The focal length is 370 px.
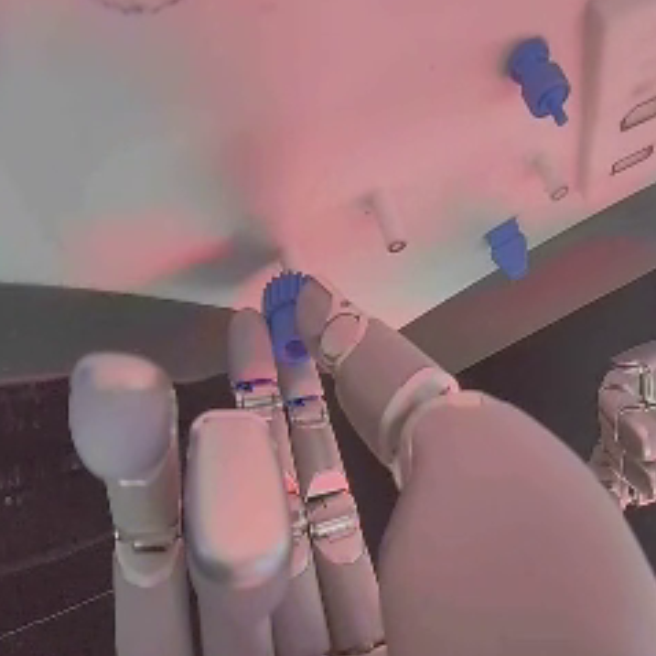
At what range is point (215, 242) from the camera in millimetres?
137

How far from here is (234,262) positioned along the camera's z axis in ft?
0.498

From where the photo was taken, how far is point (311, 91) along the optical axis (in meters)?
0.097

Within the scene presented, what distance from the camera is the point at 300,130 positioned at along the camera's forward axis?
107 mm

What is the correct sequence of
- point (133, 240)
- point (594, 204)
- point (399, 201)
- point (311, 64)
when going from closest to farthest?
point (311, 64)
point (133, 240)
point (399, 201)
point (594, 204)

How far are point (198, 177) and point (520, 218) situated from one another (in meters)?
0.176

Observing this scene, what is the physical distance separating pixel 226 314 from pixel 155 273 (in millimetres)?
54

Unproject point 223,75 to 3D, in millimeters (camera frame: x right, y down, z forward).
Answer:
(-26, -49, 83)

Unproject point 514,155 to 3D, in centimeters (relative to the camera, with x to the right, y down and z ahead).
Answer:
(7.7, -6.4, 14.5)

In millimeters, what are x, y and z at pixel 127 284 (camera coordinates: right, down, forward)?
(-76, -16, 134)

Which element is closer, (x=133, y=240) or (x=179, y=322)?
(x=133, y=240)

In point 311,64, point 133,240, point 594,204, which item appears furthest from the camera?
point 594,204

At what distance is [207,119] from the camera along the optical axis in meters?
0.092

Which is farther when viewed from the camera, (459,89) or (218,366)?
(218,366)

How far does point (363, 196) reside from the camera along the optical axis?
5.72 inches

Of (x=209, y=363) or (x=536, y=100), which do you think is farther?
(x=209, y=363)

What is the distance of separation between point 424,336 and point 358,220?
0.221m

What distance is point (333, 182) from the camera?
0.434 feet

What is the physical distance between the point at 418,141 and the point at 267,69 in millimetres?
60

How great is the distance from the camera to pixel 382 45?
0.293ft

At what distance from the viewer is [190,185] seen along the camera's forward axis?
0.109 metres

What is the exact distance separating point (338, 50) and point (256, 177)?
0.136 feet

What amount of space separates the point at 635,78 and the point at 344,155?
0.360 feet
